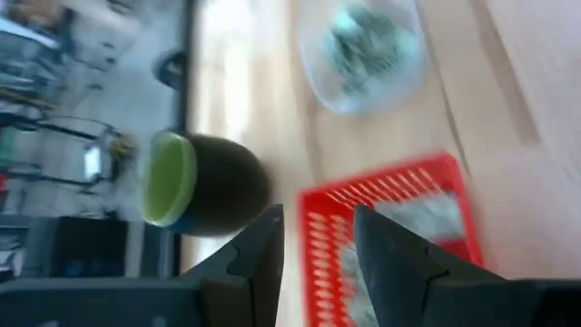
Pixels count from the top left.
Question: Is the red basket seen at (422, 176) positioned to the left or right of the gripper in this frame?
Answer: right

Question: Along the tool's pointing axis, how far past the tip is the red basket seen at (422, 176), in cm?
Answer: 7.8 centimeters

